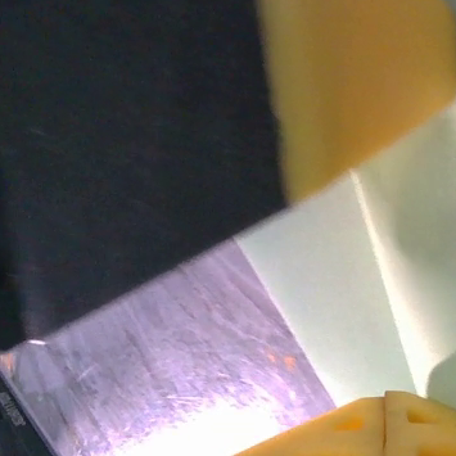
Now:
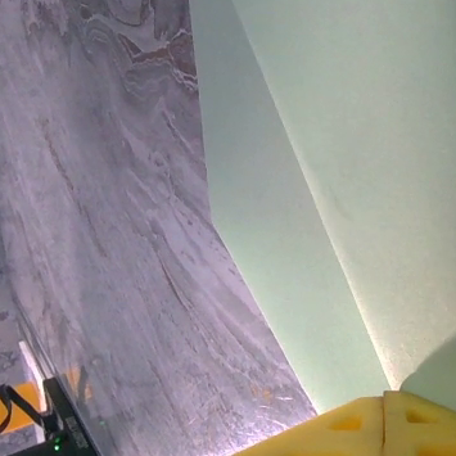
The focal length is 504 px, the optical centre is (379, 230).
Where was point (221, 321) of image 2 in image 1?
[233, 285]
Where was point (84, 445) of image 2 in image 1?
[20, 422]
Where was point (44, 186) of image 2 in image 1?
out of view
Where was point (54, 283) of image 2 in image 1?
out of view
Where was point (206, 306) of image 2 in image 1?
[213, 268]
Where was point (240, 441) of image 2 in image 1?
[247, 411]
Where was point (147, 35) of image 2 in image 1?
out of view
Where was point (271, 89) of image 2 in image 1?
hidden
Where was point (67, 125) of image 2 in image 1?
hidden
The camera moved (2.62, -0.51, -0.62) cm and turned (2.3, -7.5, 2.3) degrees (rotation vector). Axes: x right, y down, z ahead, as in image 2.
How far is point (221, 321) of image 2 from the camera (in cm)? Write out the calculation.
In image 1: (233, 285)
Lens distortion: small
Corrected for the turn = (233, 285) rotated by (-2.3, 7.5, -2.3) degrees = (304, 308)
Parallax in x = 304 - 221 = 83 px
Pixels from centre = 304 - 379 = -75 px
Depth = (focal length × move right - pixels from centre × move ahead) / parallax = (504 × 2.62 - (-75) × (-0.62)) / 83 = (1320.48 - 46.5) / 83 = 1273.98 / 83 = 15.3 cm
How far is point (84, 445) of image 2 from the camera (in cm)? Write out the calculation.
In image 1: (20, 422)
Lens distortion: too large to triangulate
Estimated depth ≈ 37.1 cm
